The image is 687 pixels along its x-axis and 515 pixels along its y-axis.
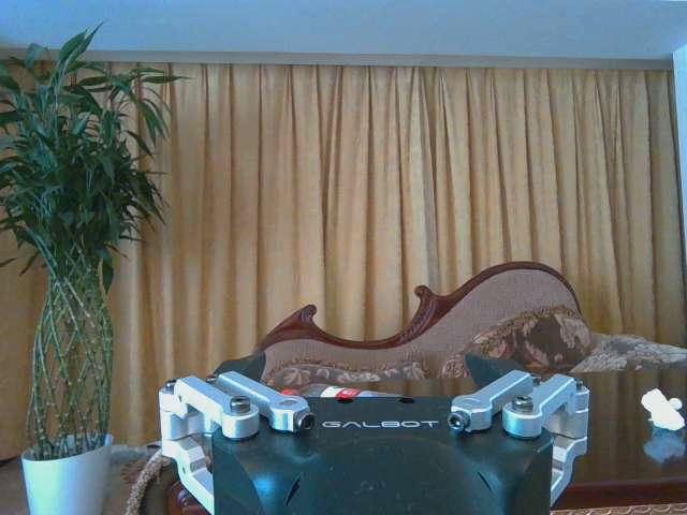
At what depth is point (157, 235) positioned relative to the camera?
2512mm

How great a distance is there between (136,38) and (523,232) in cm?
249.8

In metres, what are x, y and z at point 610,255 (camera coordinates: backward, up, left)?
(-2.697, 0.044, -1.698)

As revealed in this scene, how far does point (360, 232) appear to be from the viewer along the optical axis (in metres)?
2.61

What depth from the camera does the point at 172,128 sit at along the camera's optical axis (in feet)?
8.34

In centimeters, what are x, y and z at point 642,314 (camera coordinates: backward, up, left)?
(-277.2, -34.5, -196.0)

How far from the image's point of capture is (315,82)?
8.604 ft

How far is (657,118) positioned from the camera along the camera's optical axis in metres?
2.82

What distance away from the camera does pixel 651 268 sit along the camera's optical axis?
9.093 feet

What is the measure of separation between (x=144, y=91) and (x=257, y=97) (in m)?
0.67

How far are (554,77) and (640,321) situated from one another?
1.71 meters

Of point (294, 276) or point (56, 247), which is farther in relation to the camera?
point (294, 276)

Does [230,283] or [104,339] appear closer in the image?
[104,339]

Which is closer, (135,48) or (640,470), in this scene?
(640,470)

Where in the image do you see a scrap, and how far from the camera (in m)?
(662, 408), 0.575 m

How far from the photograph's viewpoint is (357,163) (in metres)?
2.63

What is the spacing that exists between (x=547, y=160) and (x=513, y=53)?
713 mm

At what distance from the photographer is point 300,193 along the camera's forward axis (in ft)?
8.54
